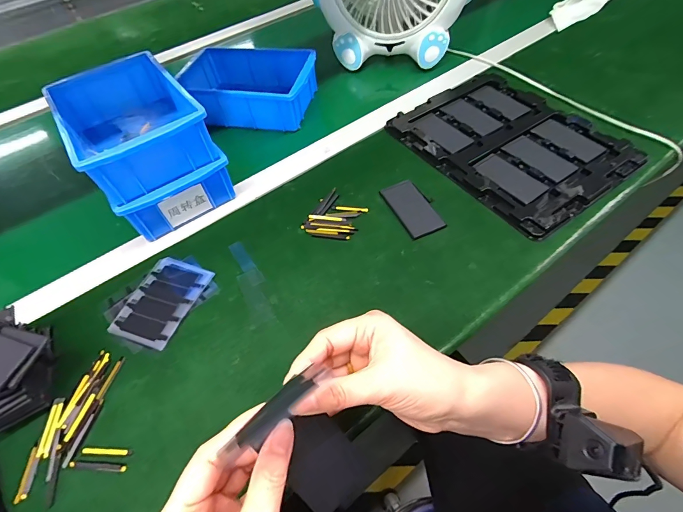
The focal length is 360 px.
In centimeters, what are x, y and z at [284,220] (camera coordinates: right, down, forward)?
(-7.2, -4.4, 45.1)

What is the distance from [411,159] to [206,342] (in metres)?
0.349

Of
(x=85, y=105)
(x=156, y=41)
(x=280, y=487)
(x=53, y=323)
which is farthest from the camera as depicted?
(x=156, y=41)

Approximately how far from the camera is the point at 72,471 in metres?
0.304

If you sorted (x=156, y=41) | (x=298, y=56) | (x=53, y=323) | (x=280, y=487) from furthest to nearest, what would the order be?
(x=156, y=41) > (x=298, y=56) > (x=53, y=323) > (x=280, y=487)

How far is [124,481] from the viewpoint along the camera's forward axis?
0.294 metres

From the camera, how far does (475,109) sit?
1.873ft

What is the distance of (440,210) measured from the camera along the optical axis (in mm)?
436

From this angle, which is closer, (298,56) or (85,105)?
(85,105)

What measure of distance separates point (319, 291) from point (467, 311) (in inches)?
6.05

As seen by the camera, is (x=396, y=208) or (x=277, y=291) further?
(x=396, y=208)

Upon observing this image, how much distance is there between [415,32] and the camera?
2.020 feet

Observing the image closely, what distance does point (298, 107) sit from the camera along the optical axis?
54.9cm

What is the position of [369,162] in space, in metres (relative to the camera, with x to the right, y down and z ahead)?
(0.040, -0.132, 0.507)

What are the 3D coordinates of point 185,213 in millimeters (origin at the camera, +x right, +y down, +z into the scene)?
(-193, -53, 444)

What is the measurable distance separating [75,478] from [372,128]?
53.5 cm

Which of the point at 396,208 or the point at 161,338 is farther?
the point at 396,208

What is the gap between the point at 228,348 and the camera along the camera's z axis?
356 mm

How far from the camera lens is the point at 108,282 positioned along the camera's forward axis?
41.7 cm

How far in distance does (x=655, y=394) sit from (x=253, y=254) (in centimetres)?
39.5

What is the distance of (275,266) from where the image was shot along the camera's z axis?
41.1cm

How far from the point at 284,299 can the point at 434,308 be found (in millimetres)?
158

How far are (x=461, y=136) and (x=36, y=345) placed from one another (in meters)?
0.551
